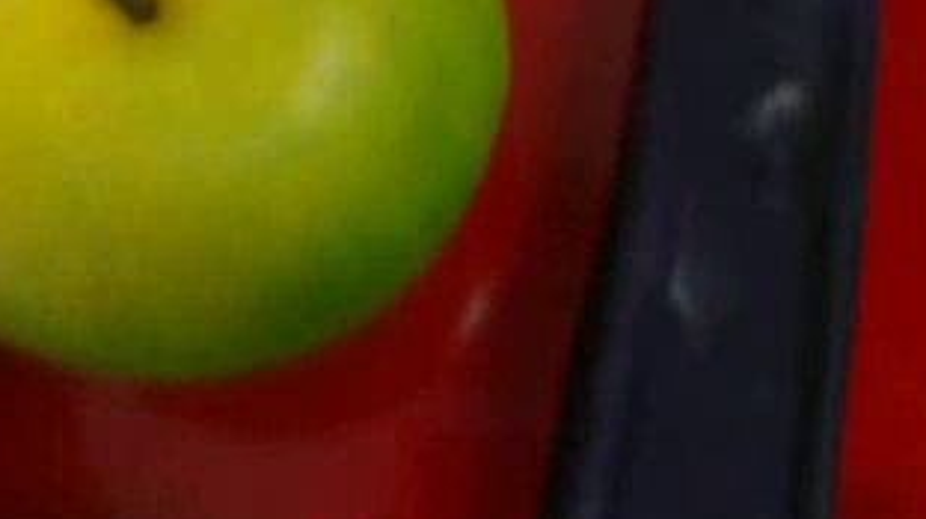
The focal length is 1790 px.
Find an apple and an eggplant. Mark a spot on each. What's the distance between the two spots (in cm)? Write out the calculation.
Apple: pixel (164, 28), depth ≈ 19.6 cm
Eggplant: pixel (713, 404), depth ≈ 19.8 cm
Difference across the image ≈ 7.3 cm
Depth difference = 19.8 − 19.6 = 0.2 cm
Distance = √(difference across the image² + depth difference²) = √(7.3² + 0.2²) = 7.3 cm
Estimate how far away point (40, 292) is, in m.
0.205
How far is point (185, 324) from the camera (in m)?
0.207
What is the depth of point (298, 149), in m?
0.198
